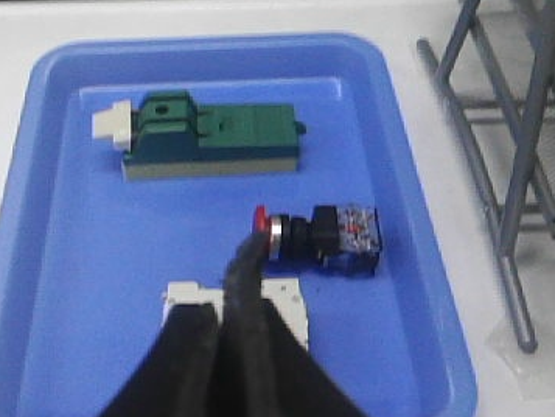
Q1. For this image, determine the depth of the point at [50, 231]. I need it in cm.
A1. 48.0 centimetres.

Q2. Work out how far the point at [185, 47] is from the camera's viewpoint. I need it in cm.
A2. 56.1 centimetres.

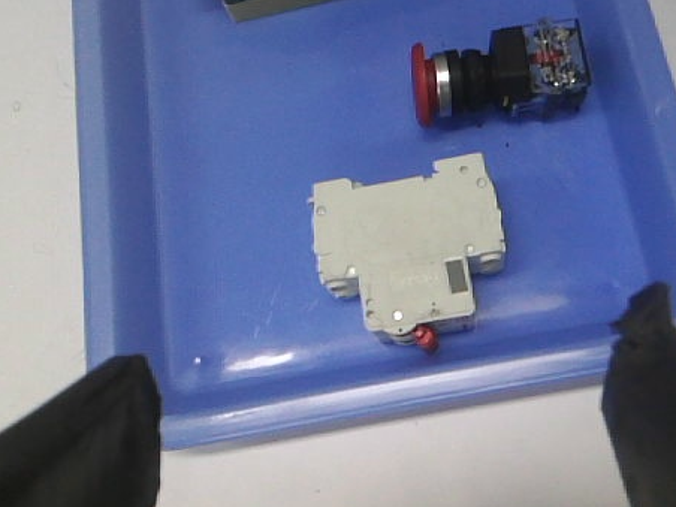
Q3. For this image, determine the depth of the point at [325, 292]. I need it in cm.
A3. 33.1 centimetres.

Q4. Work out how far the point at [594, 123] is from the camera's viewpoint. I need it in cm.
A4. 32.8 centimetres.

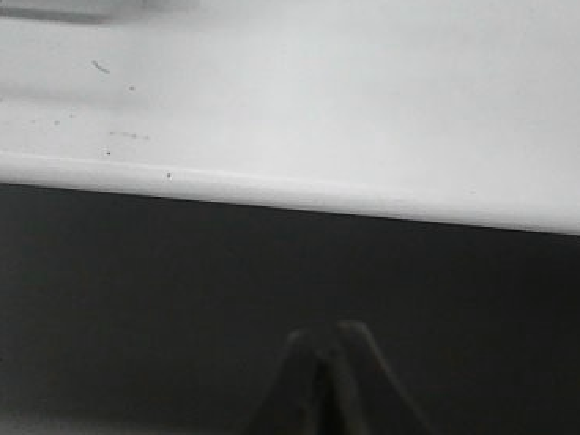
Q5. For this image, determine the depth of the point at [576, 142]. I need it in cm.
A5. 37.7 centimetres.

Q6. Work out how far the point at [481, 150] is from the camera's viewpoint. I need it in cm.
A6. 37.8 centimetres.

